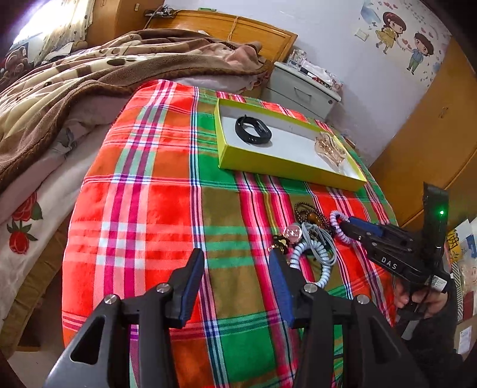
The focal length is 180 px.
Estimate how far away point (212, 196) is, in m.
0.188
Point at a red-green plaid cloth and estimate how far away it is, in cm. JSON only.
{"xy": [156, 197], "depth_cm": 16.4}
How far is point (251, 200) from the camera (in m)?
0.202
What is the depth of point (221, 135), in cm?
21.3
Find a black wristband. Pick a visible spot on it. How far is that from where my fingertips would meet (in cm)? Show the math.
Where the fingertips would meet: at (235, 253), depth ~ 13.1 cm
Black wristband: at (264, 134), depth ~ 28.1 cm
Ahead = object depth - fingertip depth = 28.1 - 13.1 = 15.0 cm
Right of the fingertips ~ 4.6 cm
Down from the fingertips ~ -15.0 cm
Distance = sqrt(ahead**2 + right**2 + down**2) = sqrt(15.0**2 + 4.6**2 + (-15.0)**2) = 21.7 cm
